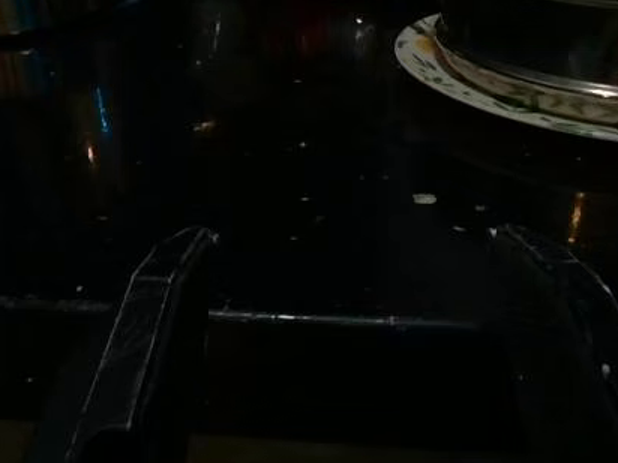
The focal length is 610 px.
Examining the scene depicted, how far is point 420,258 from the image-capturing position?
0.169 meters

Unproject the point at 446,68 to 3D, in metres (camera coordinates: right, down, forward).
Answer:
(0.061, -0.073, 0.267)

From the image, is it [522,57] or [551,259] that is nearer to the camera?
[551,259]

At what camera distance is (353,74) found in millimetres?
292

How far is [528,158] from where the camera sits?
0.707 ft

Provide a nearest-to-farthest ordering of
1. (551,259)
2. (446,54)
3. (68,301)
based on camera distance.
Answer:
(551,259) → (68,301) → (446,54)

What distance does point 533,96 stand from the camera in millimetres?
232

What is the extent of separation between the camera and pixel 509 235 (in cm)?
10.2

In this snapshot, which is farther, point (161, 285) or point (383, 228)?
point (383, 228)

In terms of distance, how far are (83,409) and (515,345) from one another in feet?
0.207

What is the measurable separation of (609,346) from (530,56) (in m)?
0.181

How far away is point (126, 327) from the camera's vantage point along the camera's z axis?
7.7cm

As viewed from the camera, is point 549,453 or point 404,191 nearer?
point 549,453

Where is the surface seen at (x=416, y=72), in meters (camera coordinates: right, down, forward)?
(0.046, -0.070, 0.261)

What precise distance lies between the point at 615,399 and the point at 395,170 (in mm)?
149

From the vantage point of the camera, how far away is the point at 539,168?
8.25 inches

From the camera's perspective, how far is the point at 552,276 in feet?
0.281

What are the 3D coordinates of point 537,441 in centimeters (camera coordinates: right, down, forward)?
(3.1, 2.8, 8.6)

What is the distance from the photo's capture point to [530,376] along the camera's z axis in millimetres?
90

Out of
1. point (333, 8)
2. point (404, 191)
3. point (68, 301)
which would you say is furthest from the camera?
point (333, 8)

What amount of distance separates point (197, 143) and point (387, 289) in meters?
0.108

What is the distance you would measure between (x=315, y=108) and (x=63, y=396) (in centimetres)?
20.4

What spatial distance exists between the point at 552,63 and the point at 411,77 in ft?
0.249
